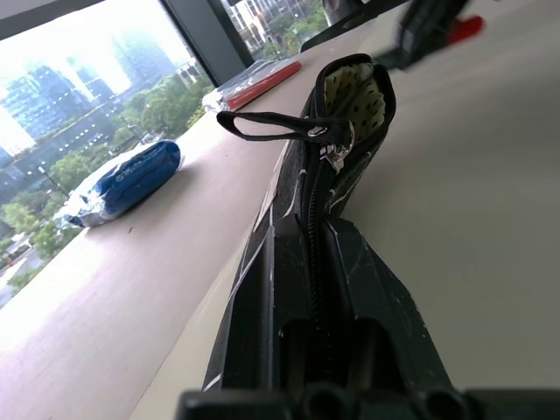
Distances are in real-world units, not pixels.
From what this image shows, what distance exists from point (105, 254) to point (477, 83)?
405 millimetres

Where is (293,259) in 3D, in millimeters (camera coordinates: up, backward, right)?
(-10, -70, 3)

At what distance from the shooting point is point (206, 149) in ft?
1.735

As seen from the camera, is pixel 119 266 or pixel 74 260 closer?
pixel 119 266

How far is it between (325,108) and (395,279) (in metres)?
0.076

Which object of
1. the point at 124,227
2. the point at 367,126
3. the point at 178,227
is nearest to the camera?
the point at 367,126

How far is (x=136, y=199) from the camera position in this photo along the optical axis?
0.466m

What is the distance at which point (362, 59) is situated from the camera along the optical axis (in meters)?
0.142

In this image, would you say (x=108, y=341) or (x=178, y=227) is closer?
(x=108, y=341)

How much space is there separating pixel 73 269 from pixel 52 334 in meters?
0.128

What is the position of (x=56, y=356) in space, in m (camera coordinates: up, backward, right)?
(-0.116, -0.275, -0.180)

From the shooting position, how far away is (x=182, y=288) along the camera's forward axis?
25.5cm

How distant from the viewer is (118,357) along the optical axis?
0.753ft

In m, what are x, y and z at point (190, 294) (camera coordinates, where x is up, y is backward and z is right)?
(-0.058, -0.244, -0.063)

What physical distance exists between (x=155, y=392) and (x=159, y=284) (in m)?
0.100

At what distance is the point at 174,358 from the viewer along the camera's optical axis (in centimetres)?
20.1

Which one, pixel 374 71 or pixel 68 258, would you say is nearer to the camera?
pixel 374 71

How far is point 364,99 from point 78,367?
0.855 feet

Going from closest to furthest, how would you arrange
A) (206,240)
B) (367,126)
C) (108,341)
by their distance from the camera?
(367,126) < (108,341) < (206,240)

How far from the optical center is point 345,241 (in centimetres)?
7.6

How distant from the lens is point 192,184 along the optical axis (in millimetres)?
428

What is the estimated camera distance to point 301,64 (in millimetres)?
620

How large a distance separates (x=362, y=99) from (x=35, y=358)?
332mm
